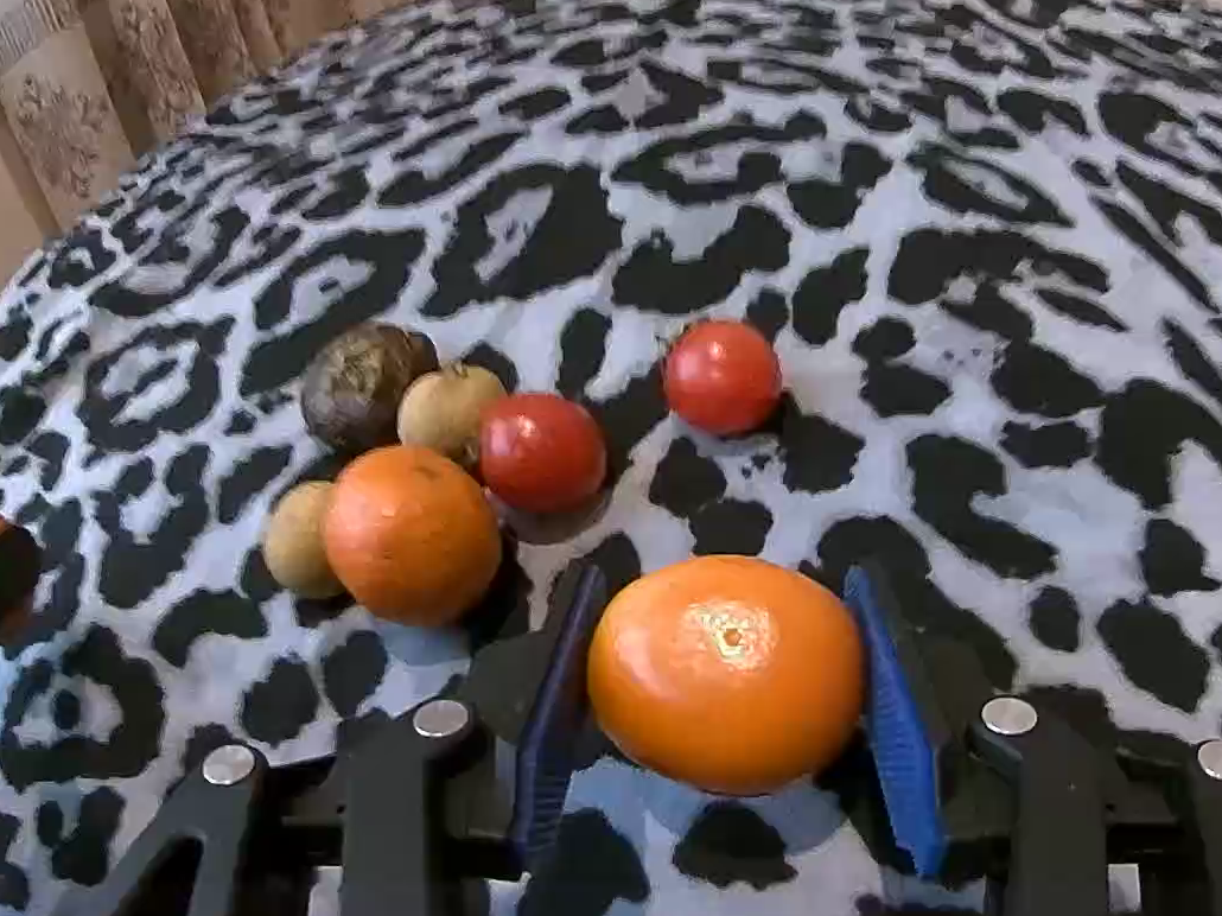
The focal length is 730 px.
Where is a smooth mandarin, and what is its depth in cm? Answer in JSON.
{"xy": [727, 672], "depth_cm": 9.2}
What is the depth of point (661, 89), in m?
0.29
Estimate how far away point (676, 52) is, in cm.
31.9
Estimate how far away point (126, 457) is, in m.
0.19
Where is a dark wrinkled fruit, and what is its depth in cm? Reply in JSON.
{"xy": [366, 387], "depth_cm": 17.4}
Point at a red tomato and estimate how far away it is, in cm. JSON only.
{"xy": [543, 452], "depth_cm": 15.3}
